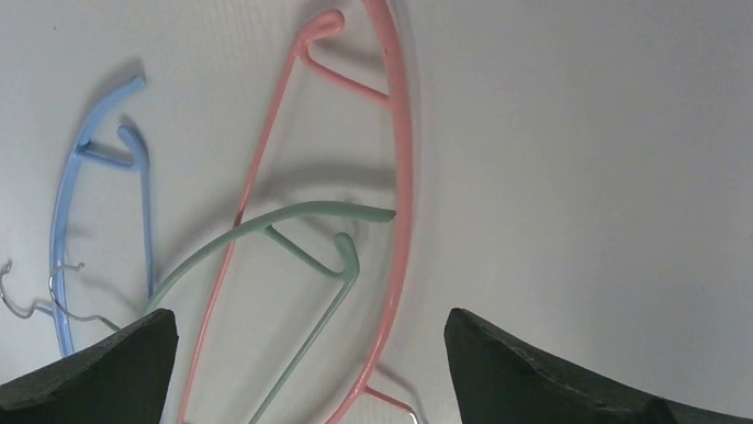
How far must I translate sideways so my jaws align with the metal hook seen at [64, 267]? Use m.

left 0.194 metres

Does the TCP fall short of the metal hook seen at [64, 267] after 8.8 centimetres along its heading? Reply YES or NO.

YES

